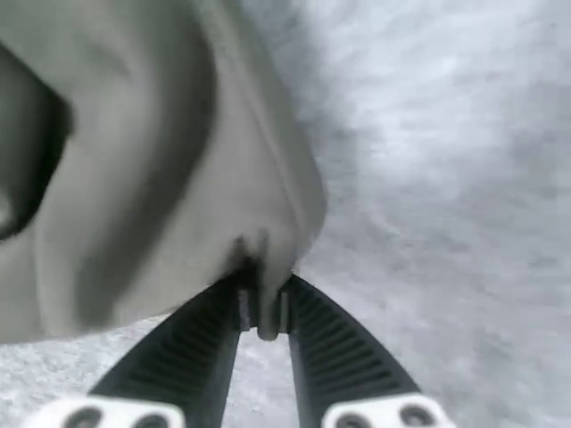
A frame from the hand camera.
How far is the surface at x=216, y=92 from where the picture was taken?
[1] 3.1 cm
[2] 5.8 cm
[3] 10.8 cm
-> [3] 10.8 cm
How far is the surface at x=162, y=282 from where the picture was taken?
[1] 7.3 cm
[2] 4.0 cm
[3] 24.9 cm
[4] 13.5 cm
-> [4] 13.5 cm
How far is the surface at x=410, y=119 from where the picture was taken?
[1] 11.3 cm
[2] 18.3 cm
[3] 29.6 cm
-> [1] 11.3 cm
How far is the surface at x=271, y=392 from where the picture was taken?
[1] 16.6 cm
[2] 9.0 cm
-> [1] 16.6 cm
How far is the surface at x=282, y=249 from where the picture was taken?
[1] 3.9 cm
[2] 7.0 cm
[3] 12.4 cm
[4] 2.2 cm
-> [3] 12.4 cm
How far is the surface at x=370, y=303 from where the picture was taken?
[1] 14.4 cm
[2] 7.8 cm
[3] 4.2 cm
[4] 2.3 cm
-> [1] 14.4 cm
